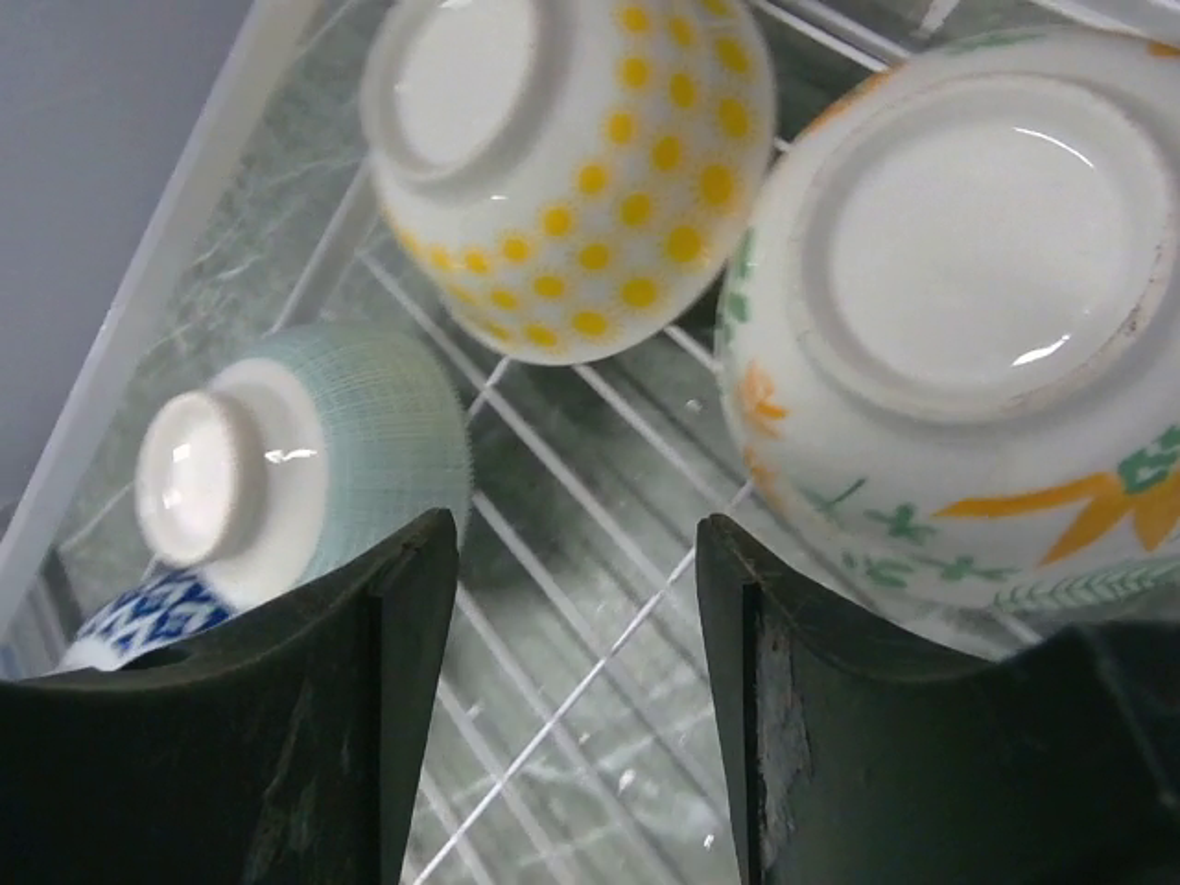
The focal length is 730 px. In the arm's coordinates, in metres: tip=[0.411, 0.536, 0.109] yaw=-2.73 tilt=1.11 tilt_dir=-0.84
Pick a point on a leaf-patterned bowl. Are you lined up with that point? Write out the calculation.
Leaf-patterned bowl: pixel (948, 330)
Spot straight below the gripper: (749, 524)
Error right in the picture ≈ 0.070 m
Error up in the picture ≈ 0.028 m
Picture right, in the arm's axes = (cos(yaw), sin(yaw)) = (cos(-2.73), sin(-2.73)) = (-0.916, -0.400)
Picture up, in the arm's axes = (-sin(yaw), cos(yaw)) = (0.400, -0.916)
Move = error right × picture right + error up × picture up = 0.070 × (-0.916, -0.400) + 0.028 × (0.400, -0.916) = (-0.053, -0.054) m
New position = tip + move = (0.411, 0.536) + (-0.053, -0.054) = (0.358, 0.482) m
Length of the move = √((-0.053)² + (-0.054)²) = 0.076 m
Lined up (within 0.02 m)? 0.076 ≥ 0.02, so no
